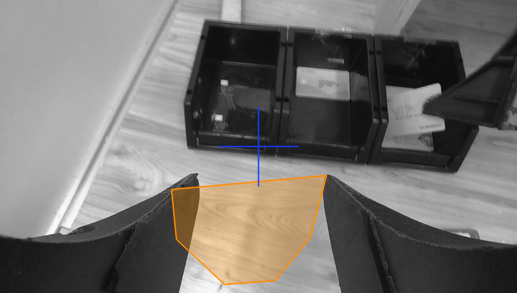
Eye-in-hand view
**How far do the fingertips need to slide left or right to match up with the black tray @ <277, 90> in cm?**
1.9 centimetres right

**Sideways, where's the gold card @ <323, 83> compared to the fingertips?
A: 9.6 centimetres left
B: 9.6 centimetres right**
B

